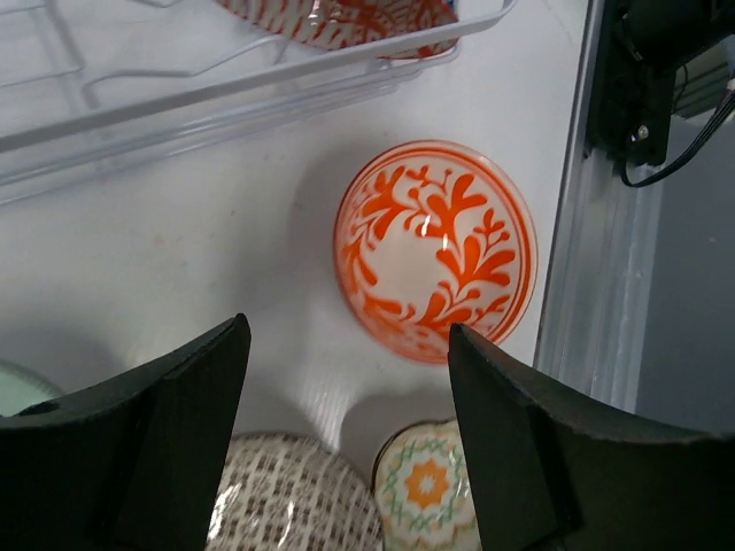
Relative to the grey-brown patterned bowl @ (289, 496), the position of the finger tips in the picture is higher.
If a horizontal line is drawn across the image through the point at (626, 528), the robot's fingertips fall above it.
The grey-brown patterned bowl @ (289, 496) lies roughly 4.1 inches from the fingertips.
